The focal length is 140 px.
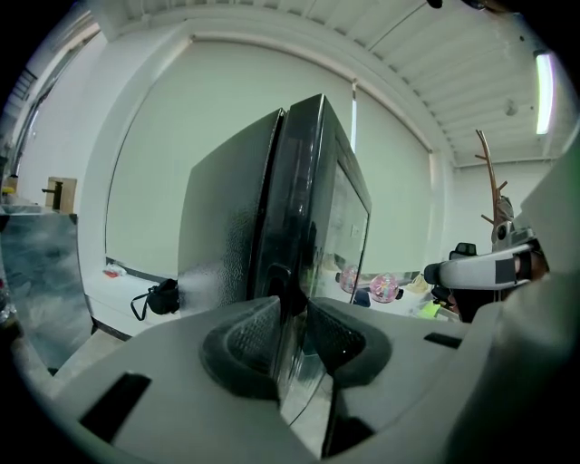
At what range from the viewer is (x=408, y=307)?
3.547ft

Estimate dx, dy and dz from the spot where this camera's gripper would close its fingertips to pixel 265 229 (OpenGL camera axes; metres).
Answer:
(-0.030, 0.052, -0.003)

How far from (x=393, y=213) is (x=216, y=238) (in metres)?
1.58

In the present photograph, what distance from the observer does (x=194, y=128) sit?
0.65 meters

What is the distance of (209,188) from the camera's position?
0.18 meters

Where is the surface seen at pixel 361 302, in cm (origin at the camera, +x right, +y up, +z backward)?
(54.1, -57.9, -92.8)

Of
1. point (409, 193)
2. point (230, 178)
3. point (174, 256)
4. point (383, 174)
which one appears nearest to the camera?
point (230, 178)

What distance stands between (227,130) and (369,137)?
1227 mm

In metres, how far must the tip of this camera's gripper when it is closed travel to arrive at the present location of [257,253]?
0.05

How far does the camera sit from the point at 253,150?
12.9 centimetres

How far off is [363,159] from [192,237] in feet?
4.34

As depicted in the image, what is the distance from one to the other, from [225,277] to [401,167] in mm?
1894

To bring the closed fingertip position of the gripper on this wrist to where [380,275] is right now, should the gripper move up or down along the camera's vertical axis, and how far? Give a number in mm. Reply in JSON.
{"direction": "down", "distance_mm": 394}

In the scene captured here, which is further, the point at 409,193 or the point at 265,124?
the point at 409,193

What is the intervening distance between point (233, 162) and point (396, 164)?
173.3 centimetres

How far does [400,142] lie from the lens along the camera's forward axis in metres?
1.23

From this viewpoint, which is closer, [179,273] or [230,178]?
[230,178]

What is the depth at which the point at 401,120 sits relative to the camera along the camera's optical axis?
1.24 m

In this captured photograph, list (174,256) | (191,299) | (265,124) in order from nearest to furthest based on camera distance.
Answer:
(265,124) < (191,299) < (174,256)

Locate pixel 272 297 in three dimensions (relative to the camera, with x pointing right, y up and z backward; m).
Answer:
(-0.014, -0.051, -0.094)

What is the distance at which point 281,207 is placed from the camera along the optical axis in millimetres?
107

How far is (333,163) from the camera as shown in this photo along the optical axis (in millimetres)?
117

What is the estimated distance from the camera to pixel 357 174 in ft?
0.60

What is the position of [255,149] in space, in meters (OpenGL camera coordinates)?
(-0.038, 0.081, -0.127)

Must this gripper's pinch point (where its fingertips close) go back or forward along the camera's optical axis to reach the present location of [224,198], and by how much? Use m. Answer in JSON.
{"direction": "forward", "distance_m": 0.038}

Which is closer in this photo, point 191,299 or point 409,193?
point 191,299

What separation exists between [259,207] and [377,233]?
1332mm
